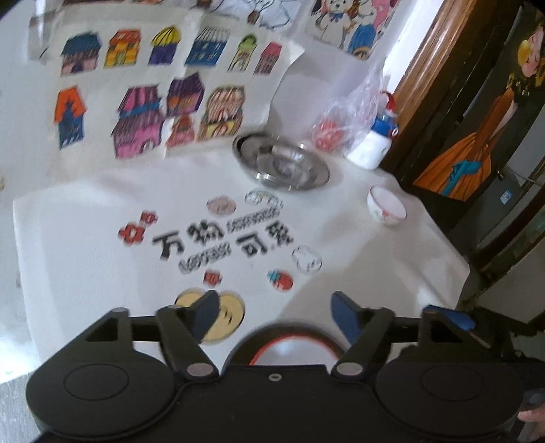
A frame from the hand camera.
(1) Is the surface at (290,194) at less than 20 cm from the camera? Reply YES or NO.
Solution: NO
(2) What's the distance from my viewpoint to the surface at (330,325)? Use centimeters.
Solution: 27.3 cm
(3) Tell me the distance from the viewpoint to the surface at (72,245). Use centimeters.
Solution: 21.3 cm
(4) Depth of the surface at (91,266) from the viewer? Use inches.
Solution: 8.3 in
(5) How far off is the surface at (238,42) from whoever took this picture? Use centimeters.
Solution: 28.3 cm
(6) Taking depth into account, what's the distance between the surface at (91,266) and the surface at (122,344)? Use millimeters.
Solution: 202 mm
